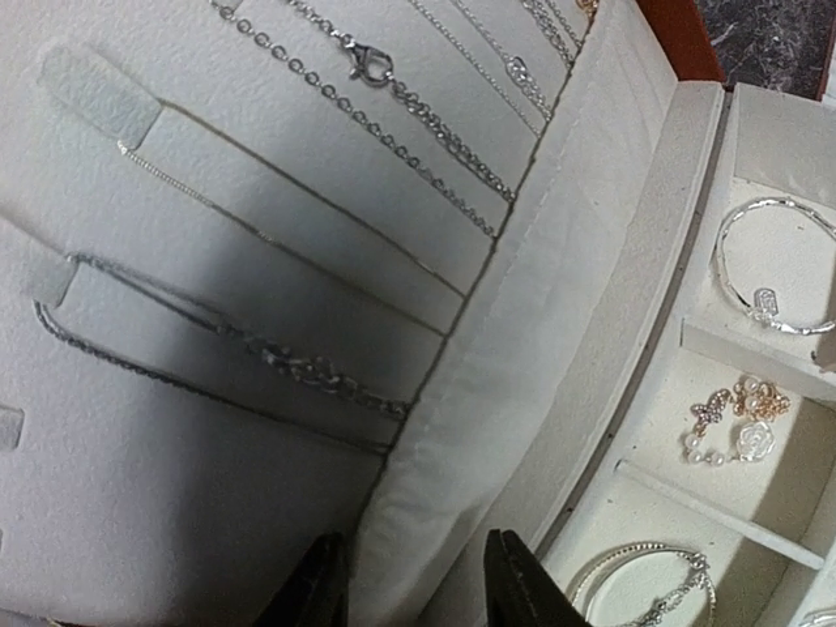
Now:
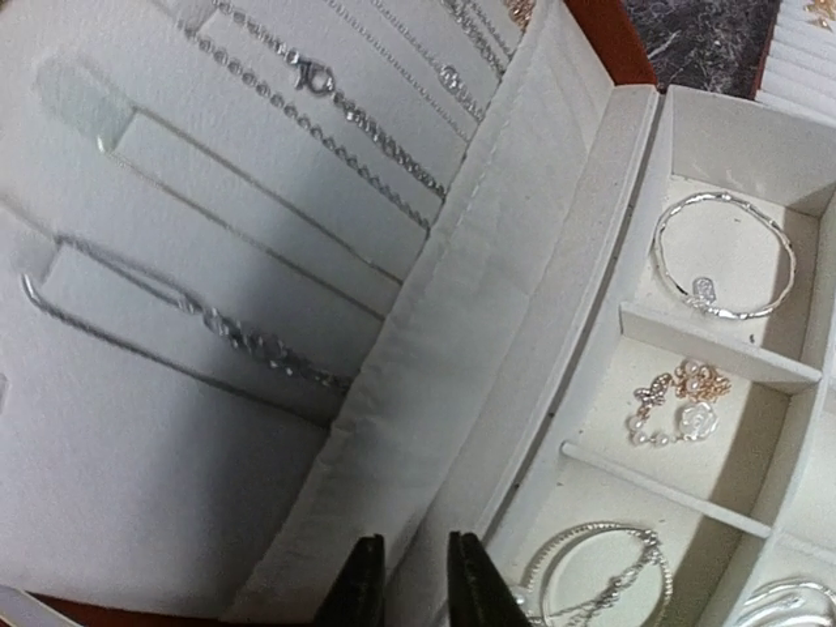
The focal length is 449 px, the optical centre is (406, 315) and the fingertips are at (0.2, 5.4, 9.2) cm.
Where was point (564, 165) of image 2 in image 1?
[632, 168]
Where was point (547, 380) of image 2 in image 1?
[609, 400]
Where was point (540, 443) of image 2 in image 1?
[597, 466]
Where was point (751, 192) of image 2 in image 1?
[813, 198]
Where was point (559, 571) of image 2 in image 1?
[603, 590]
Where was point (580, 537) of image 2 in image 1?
[627, 557]
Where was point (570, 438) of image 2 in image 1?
[624, 456]
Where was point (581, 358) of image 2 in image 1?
[645, 377]
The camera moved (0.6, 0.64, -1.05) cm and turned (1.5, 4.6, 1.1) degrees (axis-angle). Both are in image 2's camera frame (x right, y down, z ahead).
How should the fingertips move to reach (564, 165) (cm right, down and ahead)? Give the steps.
In image 1: (632, 168)
Lens distortion: too large to triangulate
Estimated depth ≈ 13.6 cm
Right of the camera ≈ 5.2 cm
Down from the camera ≈ -4.9 cm
Offset = (right, down, depth) - fingertips = (5.2, -4.9, 13.6) - (0.2, 5.4, 9.2) = (5.0, -10.3, 4.4) cm
Is that point where the fingertips would close? no
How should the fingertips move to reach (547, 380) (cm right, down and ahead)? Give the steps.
In image 1: (609, 400)
Lens distortion: too large to triangulate
Estimated depth ≈ 12.8 cm
Right of the camera ≈ 4.2 cm
Down from the camera ≈ 1.9 cm
Offset = (right, down, depth) - fingertips = (4.2, 1.9, 12.8) - (0.2, 5.4, 9.2) = (4.0, -3.5, 3.6) cm
Is that point where the fingertips would close? no
